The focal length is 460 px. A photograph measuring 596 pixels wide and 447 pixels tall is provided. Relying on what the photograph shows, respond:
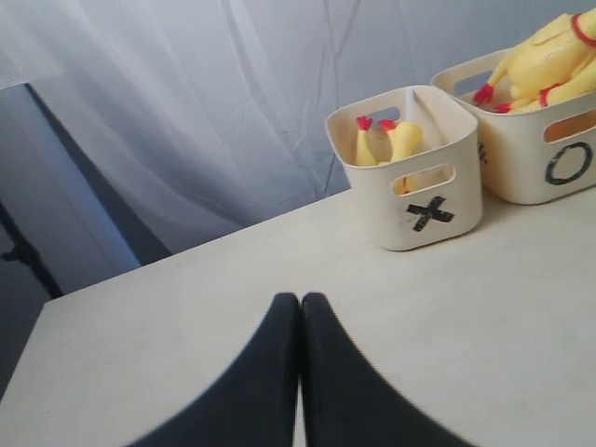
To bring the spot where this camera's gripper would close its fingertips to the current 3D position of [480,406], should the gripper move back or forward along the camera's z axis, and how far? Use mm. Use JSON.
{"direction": "forward", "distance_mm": 302}

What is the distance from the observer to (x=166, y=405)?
532 mm

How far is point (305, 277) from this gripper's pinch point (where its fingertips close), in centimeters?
53.7

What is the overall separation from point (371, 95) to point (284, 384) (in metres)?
0.873

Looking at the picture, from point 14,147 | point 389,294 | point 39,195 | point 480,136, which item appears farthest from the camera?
point 39,195

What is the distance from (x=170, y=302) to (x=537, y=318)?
19.43 inches

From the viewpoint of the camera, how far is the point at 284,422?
0.064 meters

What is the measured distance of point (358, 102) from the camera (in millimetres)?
759

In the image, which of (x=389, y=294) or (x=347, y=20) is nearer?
(x=389, y=294)

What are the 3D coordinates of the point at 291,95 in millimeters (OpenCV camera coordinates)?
(-10, -203, 873)

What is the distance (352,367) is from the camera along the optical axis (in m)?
0.081

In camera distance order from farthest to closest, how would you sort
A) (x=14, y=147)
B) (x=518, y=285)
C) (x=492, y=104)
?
(x=14, y=147) → (x=492, y=104) → (x=518, y=285)

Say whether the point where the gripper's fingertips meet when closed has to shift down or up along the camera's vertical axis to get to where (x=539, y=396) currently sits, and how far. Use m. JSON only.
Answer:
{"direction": "down", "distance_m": 0.141}

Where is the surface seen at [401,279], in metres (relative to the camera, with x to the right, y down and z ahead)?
(0.134, 0.100, 0.589)

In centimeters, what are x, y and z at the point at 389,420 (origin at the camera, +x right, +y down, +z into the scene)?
(1.3, 3.1, 6.5)

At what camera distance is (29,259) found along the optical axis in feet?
2.831

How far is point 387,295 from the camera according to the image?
0.572 metres

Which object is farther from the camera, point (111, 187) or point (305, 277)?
point (111, 187)

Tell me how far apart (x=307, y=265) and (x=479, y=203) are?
0.252 metres

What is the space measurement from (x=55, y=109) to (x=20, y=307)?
503mm

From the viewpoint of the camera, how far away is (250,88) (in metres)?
0.860

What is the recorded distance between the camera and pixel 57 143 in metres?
0.958

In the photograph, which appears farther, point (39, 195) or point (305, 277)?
point (39, 195)

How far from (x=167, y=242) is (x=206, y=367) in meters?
0.605

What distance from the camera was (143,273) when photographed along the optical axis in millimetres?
796

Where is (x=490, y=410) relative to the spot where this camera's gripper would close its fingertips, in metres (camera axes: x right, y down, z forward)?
(0.172, 0.155, 0.297)

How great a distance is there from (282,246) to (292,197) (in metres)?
0.283
